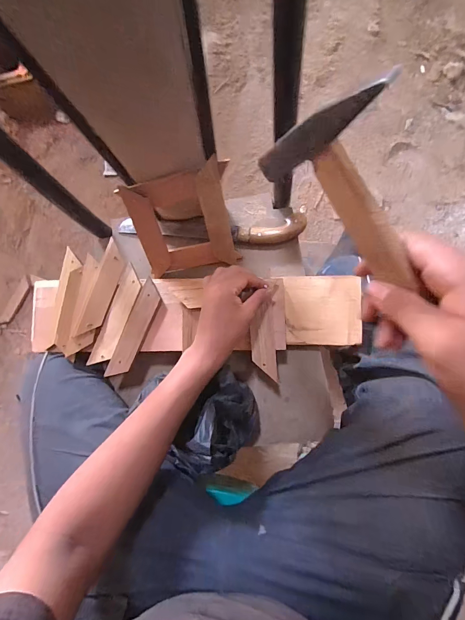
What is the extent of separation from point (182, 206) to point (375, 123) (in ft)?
2.710

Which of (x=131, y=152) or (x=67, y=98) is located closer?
(x=67, y=98)

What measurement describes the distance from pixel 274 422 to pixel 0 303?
1054 millimetres

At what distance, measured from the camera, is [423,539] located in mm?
308

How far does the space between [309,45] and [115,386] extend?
1244mm

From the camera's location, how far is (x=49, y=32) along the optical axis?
0.279 meters

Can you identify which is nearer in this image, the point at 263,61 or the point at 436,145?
the point at 436,145

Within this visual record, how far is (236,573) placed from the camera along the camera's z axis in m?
0.340

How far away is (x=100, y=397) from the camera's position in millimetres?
469

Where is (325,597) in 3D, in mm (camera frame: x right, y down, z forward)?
(97, 301, 318)

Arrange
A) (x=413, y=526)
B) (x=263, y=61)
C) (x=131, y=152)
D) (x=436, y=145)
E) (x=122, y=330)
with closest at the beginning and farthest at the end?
(x=413, y=526) < (x=131, y=152) < (x=122, y=330) < (x=436, y=145) < (x=263, y=61)

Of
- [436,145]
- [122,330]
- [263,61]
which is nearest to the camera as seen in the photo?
[122,330]

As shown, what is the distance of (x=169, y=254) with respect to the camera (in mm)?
517

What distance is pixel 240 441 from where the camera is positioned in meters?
0.444

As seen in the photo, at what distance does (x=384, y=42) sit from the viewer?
102.7cm

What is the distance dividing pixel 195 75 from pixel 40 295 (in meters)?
0.423

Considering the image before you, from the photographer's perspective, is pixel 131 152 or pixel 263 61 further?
pixel 263 61

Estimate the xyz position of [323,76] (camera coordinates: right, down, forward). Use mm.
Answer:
(304, -778, 1011)

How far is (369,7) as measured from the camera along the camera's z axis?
39.85 inches

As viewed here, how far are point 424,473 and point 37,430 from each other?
19.23 inches

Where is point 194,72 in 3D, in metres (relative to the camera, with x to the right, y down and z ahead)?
(-0.042, -0.257, 0.329)

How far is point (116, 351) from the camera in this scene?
0.488 metres

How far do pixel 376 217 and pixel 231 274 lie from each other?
24.7cm
